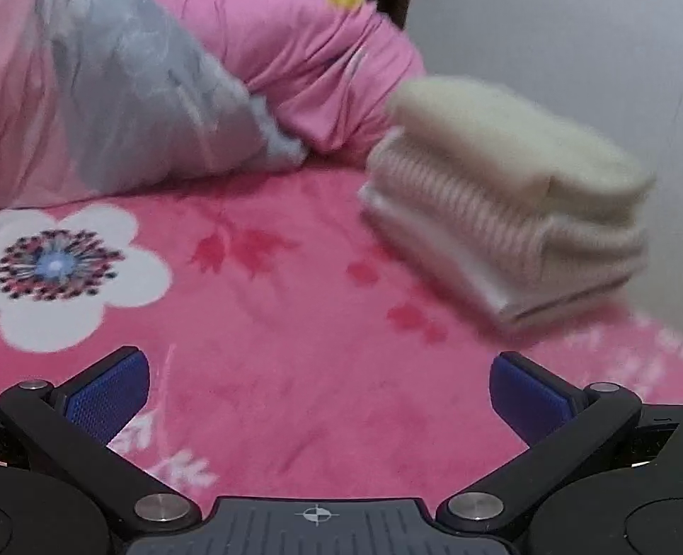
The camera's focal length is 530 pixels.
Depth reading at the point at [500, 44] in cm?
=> 156.3
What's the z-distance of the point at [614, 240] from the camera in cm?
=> 46.4
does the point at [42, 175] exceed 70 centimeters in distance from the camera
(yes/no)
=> No
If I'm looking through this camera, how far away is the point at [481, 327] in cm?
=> 51.8
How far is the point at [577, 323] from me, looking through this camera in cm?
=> 54.7
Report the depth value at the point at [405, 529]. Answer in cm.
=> 6.1
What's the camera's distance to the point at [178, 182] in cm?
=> 65.9
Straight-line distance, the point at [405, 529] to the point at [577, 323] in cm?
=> 54.7
